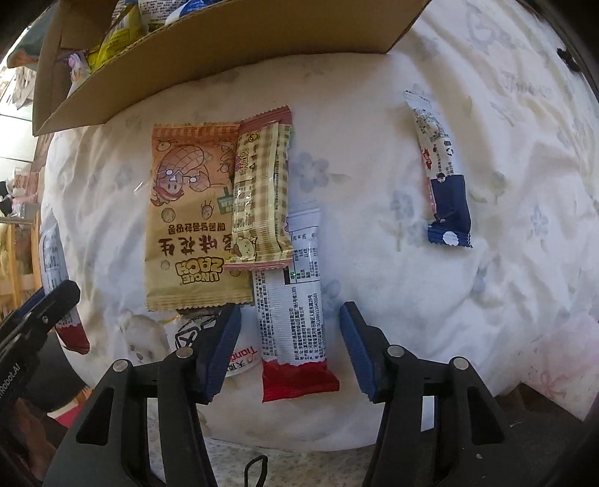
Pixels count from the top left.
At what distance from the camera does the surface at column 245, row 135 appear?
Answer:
The depth is 4.9 inches.
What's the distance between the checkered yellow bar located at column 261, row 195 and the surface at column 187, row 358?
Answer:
About 3.2 inches, straight-line.
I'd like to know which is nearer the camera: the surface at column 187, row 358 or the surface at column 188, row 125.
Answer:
The surface at column 187, row 358 is closer to the camera.
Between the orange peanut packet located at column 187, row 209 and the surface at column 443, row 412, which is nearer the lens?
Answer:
It looks like the surface at column 443, row 412 is nearer.
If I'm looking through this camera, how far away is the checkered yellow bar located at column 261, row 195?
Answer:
The camera is 4.4 inches from the checkered yellow bar located at column 261, row 195.
